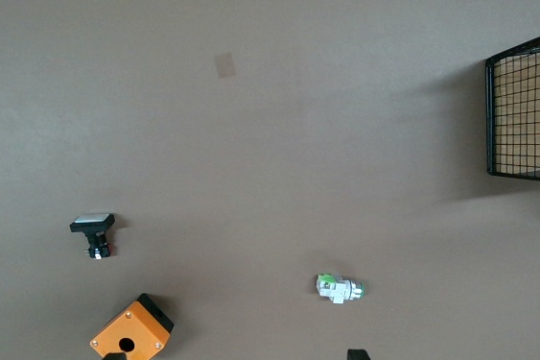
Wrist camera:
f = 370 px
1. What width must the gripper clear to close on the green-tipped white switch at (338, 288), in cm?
Close to 3.8 cm.
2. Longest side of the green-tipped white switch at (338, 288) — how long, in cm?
It's about 6.9 cm long.
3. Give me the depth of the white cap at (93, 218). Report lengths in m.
Maybe 0.509 m.
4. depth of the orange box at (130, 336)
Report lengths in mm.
It's about 498 mm away.
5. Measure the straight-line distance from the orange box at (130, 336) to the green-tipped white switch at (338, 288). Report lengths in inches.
Straight line: 11.4 in.
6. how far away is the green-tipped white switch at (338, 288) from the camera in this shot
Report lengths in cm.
Looks like 51.7 cm.
